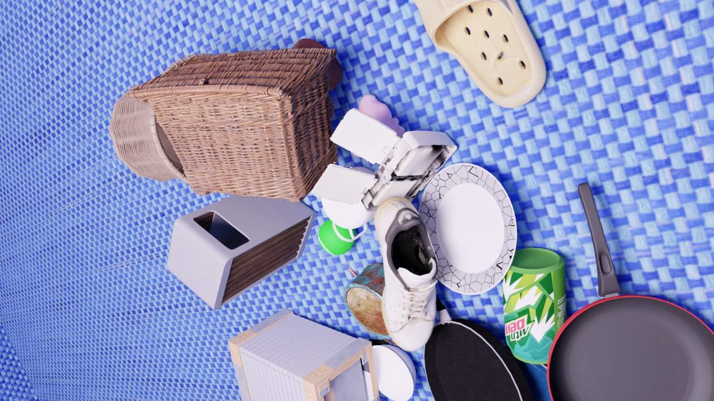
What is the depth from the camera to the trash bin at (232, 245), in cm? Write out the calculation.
Opposite edges: (180, 281), (304, 203)
True size parallel to the image plane ~ 25.7 cm
Size in pixels = sqrt((304 - 180)**2 + (281 - 203)**2) = 146 px
Focal length ~ 510 px
Distance = focal length * true size / size in pixels = 510 * 25.7 / 146 = 89.8 cm
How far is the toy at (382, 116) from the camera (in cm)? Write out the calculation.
Opposite edges: (359, 100), (405, 131)
True size parallel to the image plane ~ 8.5 cm
Size in pixels = sqrt((405 - 359)**2 + (131 - 100)**2) = 55 px
Distance = focal length * true size / size in pixels = 510 * 8.5 / 55 = 78.8 cm
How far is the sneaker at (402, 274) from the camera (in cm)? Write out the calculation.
Opposite edges: (401, 197), (413, 351)
True size parallel to the image plane ~ 22.5 cm
Size in pixels = sqrt((413 - 401)**2 + (351 - 197)**2) = 154 px
Distance = focal length * true size / size in pixels = 510 * 22.5 / 154 = 74.5 cm
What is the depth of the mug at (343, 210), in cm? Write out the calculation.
Opposite edges: (352, 168), (352, 241)
True size parallel to the image plane ~ 12.0 cm
Size in pixels = 241 - 168 = 73 px
Distance = focal length * true size / size in pixels = 510 * 12.0 / 73 = 83.8 cm
